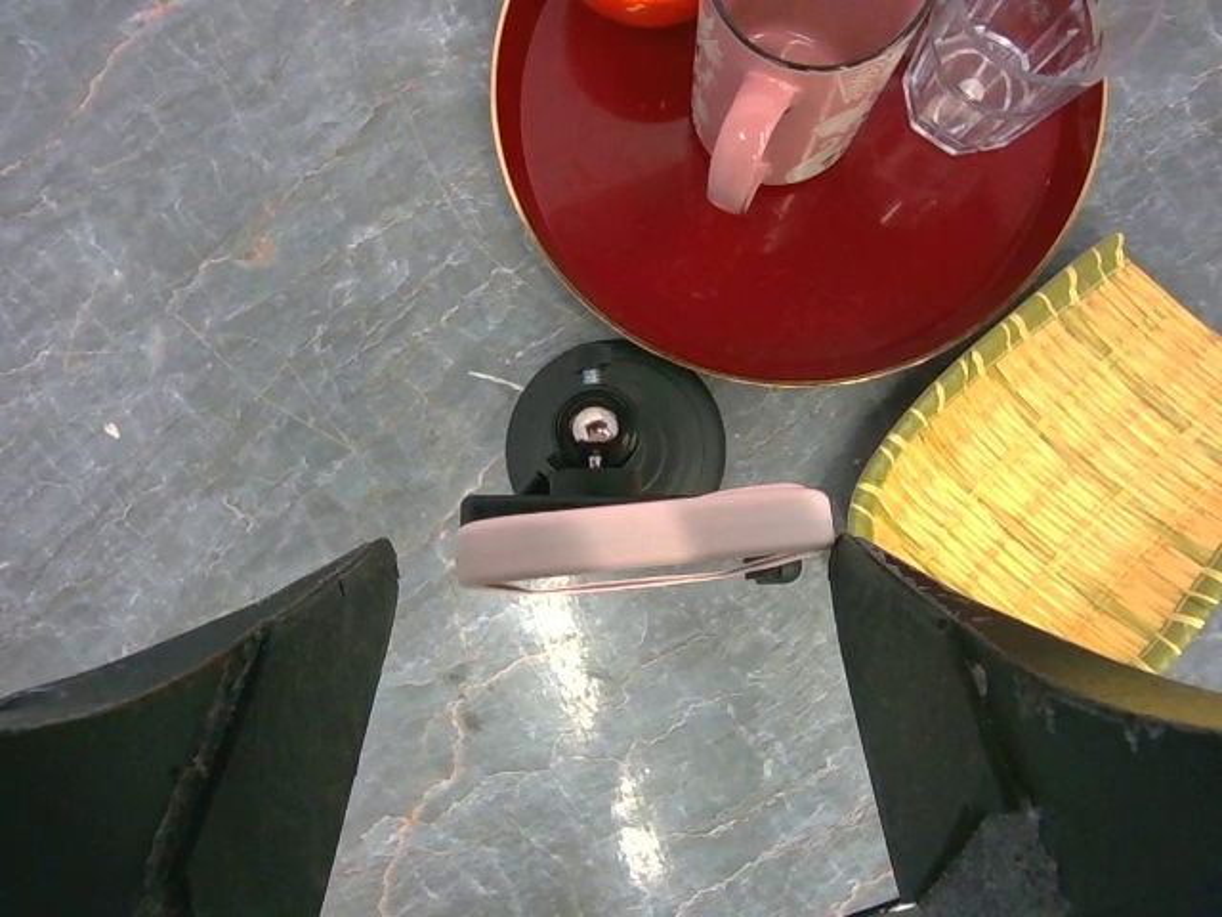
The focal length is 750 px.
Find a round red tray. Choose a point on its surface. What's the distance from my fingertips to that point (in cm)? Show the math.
Where the fingertips would meet: at (613, 555), depth ≈ 14.9 cm
Round red tray: at (841, 287), depth ≈ 38.5 cm
Forward = object depth − fingertip depth = 38.5 − 14.9 = 23.6 cm
Right of the fingertips ≈ 11.4 cm
Down from the fingertips ≈ -10.8 cm
Total distance = √(forward² + right² + down²) = √(23.6² + 11.4² + (-10.8)²) = 28.3 cm
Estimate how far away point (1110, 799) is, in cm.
6.4
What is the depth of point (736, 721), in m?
0.388
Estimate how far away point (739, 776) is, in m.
0.387
